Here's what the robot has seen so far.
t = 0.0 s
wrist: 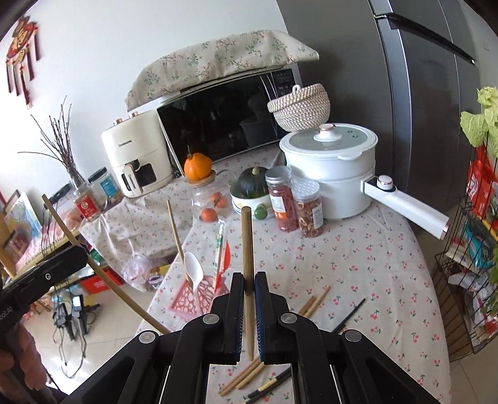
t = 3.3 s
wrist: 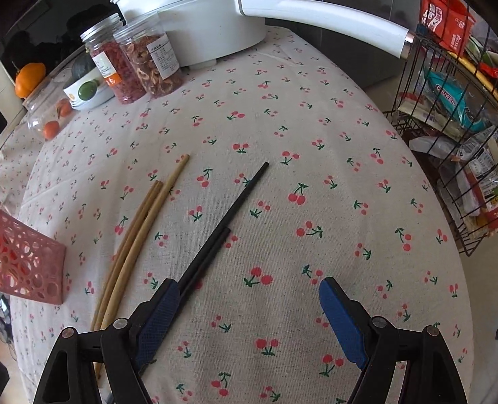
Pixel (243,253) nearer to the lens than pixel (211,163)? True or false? true
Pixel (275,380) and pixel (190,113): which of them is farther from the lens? pixel (190,113)
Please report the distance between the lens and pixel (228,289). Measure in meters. 0.123m
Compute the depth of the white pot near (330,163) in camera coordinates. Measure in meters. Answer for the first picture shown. 0.377m
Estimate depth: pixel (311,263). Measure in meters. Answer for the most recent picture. 0.124m
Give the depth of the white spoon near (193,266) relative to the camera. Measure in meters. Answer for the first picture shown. 0.307m
